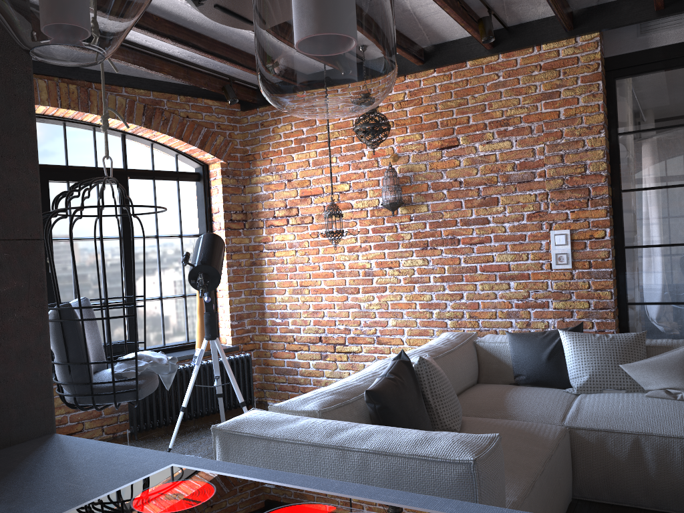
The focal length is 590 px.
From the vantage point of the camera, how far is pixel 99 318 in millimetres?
2750

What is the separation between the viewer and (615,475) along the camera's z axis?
9.00 feet

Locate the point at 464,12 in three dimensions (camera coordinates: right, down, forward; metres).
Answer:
(0.73, -1.48, 3.54)

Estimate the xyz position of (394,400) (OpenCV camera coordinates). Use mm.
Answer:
(221, 589, 2492)

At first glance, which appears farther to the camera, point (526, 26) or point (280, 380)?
point (280, 380)

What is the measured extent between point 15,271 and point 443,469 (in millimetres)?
1284

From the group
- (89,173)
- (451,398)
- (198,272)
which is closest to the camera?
(451,398)

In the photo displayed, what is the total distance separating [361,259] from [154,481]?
3.64 meters

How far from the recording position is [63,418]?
13.8 ft

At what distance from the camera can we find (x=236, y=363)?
492cm

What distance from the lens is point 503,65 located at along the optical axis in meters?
4.08

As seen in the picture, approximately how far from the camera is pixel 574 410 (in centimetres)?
301

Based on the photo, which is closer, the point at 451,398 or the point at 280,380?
the point at 451,398

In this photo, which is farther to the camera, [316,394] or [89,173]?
[89,173]

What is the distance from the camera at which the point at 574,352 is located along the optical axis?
3397mm

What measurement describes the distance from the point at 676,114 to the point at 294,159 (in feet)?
9.23

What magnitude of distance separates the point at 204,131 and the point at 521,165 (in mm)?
2602

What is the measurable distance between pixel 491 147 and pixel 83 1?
11.4 feet

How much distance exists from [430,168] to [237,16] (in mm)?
2418

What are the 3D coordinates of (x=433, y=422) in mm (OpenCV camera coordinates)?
(423, 752, 2749)

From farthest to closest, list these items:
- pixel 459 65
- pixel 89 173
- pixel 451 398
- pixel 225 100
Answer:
pixel 225 100 → pixel 89 173 → pixel 459 65 → pixel 451 398

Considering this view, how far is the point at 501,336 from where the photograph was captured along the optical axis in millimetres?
3923

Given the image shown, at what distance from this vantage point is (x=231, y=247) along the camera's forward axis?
516 cm
